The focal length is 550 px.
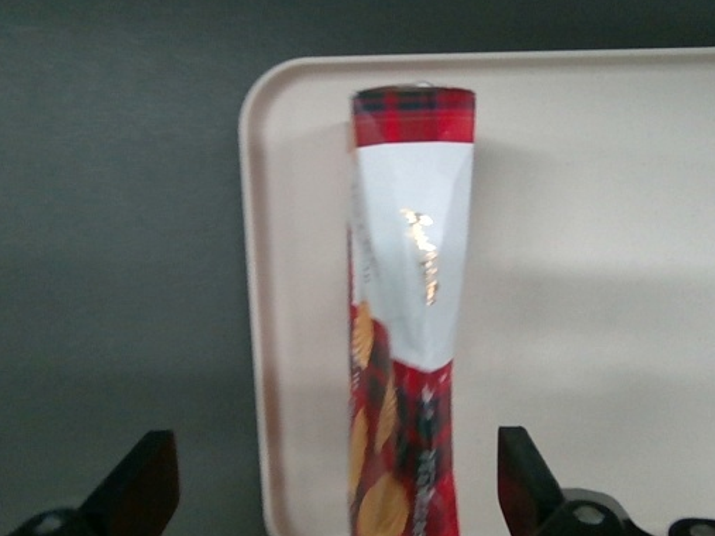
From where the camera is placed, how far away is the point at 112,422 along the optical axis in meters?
0.295

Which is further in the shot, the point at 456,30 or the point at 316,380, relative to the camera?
the point at 316,380

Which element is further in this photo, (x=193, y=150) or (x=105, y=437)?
(x=105, y=437)

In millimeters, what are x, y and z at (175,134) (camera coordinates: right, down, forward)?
(-91, -67, 274)

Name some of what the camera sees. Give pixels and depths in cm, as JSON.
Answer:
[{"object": "red cookie box", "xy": [408, 335], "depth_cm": 13.4}, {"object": "cream-beige tray", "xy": [624, 265], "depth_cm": 28.1}]

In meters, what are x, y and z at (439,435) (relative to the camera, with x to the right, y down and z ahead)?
(0.020, 0.042, 0.136)

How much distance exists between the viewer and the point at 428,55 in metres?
0.264

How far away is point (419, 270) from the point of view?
13.0 centimetres

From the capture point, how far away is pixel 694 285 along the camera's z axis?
28.2cm

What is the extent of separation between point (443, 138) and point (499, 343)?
0.183 metres

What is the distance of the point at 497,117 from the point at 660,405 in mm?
178

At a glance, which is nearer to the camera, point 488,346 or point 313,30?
point 313,30

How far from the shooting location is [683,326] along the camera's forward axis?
0.285m

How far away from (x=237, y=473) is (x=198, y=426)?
0.033m

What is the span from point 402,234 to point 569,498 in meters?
0.237

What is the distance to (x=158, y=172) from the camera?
277 millimetres

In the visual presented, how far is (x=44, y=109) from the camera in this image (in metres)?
0.272

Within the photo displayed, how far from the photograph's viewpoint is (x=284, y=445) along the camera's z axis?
295 mm
